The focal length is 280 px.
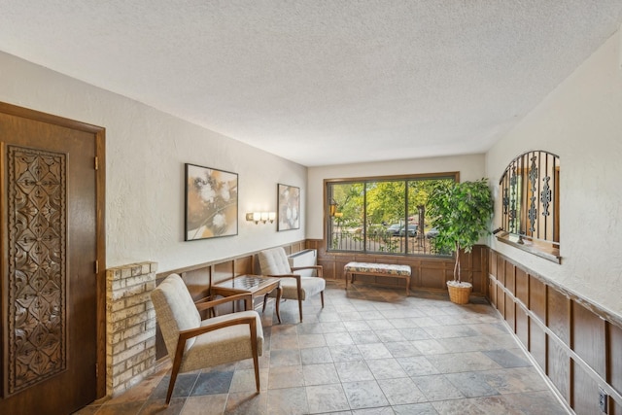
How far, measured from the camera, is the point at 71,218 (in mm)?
2076

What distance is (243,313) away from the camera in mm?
2713

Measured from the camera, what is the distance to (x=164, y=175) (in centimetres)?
283

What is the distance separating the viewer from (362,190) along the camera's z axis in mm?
6020

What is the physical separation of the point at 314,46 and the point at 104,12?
1.10m

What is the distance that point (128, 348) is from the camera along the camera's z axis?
2.36 m

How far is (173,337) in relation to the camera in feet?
7.19

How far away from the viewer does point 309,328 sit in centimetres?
357

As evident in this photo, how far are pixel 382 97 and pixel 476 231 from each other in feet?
10.2

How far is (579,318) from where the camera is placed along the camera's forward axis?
1.94m

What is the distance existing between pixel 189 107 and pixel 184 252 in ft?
4.96

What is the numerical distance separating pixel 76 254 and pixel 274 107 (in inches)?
80.2

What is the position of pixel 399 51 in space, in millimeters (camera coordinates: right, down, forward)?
(558, -982, 1746)

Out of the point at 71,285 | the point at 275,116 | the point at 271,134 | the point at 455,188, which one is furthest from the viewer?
the point at 455,188

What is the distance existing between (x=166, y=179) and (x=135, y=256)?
806 millimetres

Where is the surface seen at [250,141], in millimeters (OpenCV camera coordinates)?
(-869, -945, 3977)

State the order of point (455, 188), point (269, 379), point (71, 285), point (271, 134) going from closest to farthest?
point (71, 285) → point (269, 379) → point (271, 134) → point (455, 188)

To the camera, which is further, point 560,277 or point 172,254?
point 172,254

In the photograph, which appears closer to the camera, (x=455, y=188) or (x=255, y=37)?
(x=255, y=37)

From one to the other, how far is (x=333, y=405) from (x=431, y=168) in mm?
4449

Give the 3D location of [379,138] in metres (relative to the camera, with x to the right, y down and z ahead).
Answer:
(0.95, -0.96, 3.87)

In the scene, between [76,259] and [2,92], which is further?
[76,259]

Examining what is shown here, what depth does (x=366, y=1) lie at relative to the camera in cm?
133
